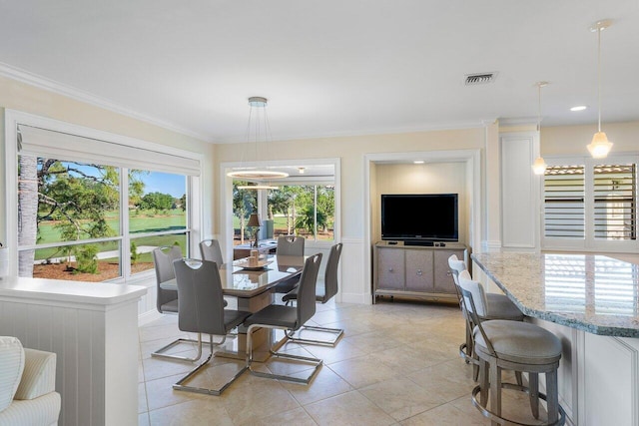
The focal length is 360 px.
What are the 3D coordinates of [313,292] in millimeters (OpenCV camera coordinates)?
(-55, 677, 3010)

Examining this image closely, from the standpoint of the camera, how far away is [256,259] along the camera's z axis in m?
3.70

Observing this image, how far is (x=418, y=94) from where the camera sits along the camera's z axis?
3455 millimetres

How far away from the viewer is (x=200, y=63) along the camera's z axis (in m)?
2.70

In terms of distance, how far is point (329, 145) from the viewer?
518cm

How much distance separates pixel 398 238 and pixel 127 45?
4134mm

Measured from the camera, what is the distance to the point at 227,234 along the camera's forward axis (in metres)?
5.69

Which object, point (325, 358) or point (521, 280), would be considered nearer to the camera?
point (521, 280)

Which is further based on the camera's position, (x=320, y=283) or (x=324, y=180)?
(x=324, y=180)

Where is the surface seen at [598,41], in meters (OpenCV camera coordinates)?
(1.85, -1.14, 2.35)

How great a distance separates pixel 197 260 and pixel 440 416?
2036mm

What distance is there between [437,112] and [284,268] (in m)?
2.49

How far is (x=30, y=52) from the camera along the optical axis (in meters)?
2.49

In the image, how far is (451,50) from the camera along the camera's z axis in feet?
8.20

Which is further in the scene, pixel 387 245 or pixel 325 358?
pixel 387 245

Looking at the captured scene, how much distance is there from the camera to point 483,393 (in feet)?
7.14

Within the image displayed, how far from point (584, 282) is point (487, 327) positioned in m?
0.58

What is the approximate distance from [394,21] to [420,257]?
3484 mm

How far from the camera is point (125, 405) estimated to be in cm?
175

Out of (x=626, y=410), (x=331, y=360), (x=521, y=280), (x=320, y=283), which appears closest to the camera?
(x=626, y=410)

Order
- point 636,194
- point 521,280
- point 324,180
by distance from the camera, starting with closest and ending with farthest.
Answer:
point 521,280, point 636,194, point 324,180

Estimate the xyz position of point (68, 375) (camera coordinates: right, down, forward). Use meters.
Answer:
(-1.21, 0.79, 1.72)

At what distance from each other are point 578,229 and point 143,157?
18.5ft
